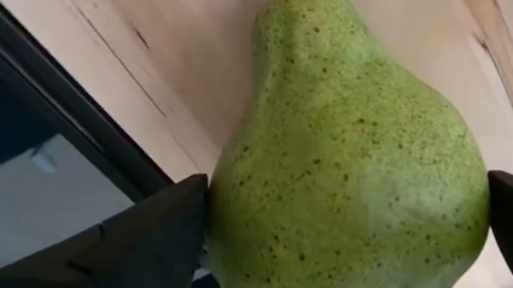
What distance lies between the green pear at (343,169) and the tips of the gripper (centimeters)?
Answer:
~2.7 cm.
